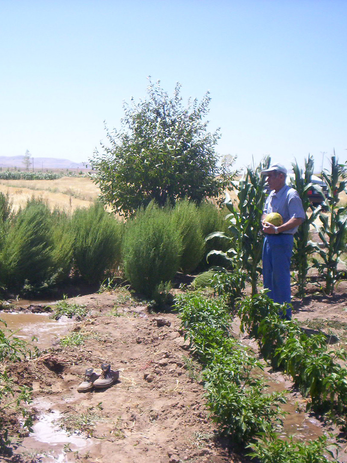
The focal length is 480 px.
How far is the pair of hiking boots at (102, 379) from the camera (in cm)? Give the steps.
Edges: (78, 385), (118, 378)
Real span ≈ 36.0 cm
Span in the image = √((118 - 78)² + (385 - 378)²) = 41 px
Depth = focal length · real span / span in the image = 480 · 36.0 / 41 = 421.5 cm
